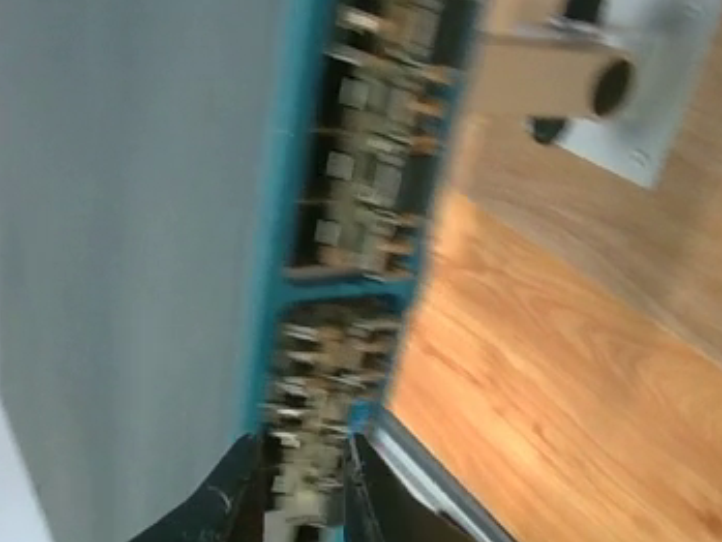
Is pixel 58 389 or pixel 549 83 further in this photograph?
pixel 549 83

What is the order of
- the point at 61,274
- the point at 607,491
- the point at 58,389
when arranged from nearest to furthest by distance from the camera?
the point at 61,274 < the point at 58,389 < the point at 607,491

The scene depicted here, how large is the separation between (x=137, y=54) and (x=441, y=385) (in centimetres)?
46.7

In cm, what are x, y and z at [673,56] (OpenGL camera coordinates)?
(15.8, 10.8, -42.6)

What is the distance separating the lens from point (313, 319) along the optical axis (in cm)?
16.7

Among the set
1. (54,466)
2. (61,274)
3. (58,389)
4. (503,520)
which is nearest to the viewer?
(61,274)

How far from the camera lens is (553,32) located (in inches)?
16.39

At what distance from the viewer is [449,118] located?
160mm

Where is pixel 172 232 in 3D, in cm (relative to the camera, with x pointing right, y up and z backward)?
(-4.6, 0.9, -19.3)

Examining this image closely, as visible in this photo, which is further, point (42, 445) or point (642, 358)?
point (642, 358)

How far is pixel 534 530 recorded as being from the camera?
551 mm

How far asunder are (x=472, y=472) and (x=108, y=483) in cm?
39.2

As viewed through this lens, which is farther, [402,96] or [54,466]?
[54,466]

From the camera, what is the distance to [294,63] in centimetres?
14.2

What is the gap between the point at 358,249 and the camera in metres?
0.168

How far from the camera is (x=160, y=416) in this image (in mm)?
213

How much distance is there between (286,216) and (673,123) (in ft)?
1.079

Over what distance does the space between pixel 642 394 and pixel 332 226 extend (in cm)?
35.8

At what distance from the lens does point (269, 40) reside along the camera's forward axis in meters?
0.146

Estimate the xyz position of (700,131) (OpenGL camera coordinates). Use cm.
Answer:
(16.8, 6.9, -41.6)

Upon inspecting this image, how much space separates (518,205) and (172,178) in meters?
0.366

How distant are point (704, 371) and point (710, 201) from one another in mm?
92

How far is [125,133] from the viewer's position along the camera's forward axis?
21.5 centimetres
